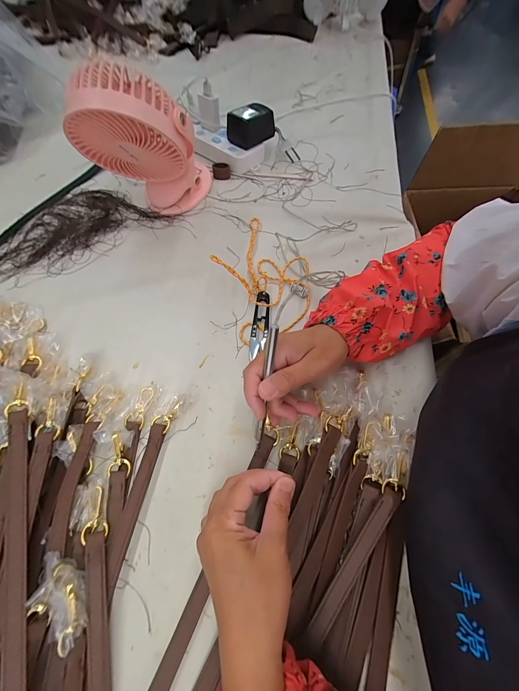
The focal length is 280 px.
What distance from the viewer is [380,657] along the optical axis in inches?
8.93

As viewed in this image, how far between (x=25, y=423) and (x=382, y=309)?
382 millimetres

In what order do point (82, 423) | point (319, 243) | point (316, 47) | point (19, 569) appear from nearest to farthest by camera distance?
point (19, 569), point (82, 423), point (319, 243), point (316, 47)

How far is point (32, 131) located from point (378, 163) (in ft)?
2.089

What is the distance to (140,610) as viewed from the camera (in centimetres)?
24.6

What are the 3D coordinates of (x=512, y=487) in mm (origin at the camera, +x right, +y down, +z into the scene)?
(153, 86, 169)

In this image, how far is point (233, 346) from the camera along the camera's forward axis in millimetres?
358

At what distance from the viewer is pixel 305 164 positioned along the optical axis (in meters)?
0.498

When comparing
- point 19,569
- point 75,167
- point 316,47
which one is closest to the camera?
point 19,569

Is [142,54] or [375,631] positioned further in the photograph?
[142,54]

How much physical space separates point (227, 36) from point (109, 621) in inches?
42.93

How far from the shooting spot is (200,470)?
29.7 cm

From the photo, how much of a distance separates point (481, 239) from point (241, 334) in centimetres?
27.9

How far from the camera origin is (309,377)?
10.12 inches

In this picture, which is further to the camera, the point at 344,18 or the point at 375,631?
the point at 344,18

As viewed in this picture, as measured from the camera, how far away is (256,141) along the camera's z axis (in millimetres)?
484

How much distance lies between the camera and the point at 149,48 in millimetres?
656

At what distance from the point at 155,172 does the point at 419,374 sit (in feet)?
1.446

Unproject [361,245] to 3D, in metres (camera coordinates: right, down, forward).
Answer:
(0.153, -0.151, 0.420)

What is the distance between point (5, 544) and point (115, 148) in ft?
1.393

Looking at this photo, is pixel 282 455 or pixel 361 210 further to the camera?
pixel 361 210

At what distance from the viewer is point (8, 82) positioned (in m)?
0.479

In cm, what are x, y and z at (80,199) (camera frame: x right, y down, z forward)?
(-29.2, -23.8, 45.2)
